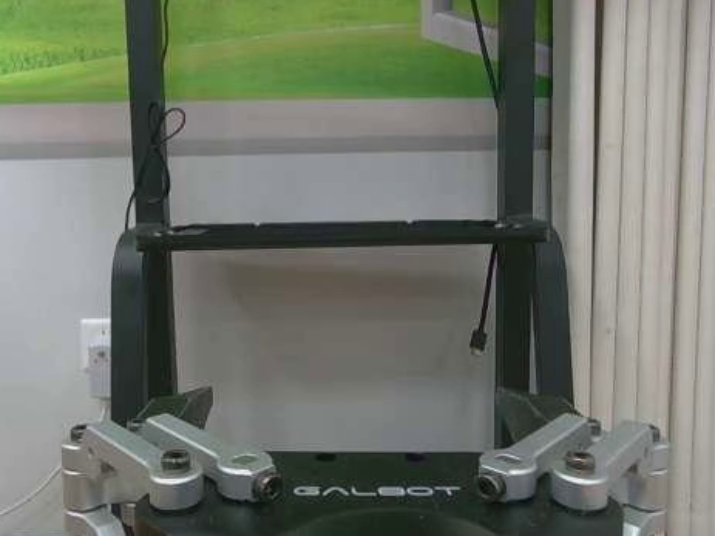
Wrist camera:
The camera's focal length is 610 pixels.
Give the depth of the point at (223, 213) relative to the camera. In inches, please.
about 37.7 in
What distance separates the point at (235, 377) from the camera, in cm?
about 99.2 cm
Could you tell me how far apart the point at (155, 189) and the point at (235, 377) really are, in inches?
about 13.7 in
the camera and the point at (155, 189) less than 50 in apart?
yes
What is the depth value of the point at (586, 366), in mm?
about 895 mm
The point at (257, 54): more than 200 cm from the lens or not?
no
